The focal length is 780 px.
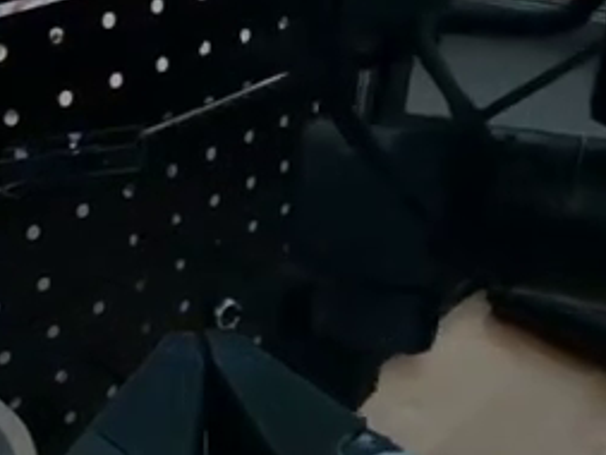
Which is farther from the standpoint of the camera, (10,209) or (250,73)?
(250,73)

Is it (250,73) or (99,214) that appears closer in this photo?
(99,214)

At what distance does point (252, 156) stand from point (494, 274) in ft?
0.804

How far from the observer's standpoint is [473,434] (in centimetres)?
63.0

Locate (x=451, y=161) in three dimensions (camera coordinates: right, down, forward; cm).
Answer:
(4.6, -2.1, 27.0)

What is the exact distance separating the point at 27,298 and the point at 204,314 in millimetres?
146

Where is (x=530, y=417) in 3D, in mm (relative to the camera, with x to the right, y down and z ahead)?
(171, 149, 651)

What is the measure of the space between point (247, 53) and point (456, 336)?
0.375 meters

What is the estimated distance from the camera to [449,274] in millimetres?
270

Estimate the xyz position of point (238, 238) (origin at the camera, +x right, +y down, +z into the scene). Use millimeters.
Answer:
(-44, 7, 516)

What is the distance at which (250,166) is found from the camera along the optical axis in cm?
50.0

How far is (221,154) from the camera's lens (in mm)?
476

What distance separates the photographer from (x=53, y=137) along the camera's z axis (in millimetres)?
375

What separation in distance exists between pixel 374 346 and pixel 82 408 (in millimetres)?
253

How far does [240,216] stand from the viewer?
51.1 centimetres

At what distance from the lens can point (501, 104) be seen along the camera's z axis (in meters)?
3.053

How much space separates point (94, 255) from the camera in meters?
0.423

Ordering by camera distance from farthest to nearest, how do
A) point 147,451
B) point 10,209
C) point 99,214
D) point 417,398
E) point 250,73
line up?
1. point 417,398
2. point 250,73
3. point 99,214
4. point 10,209
5. point 147,451

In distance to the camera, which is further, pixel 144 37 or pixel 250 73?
pixel 250 73

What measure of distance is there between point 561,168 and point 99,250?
0.820ft

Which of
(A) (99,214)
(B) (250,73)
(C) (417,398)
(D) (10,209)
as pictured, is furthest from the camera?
(C) (417,398)

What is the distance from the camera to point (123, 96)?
0.402m

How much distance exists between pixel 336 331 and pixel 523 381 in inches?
17.86
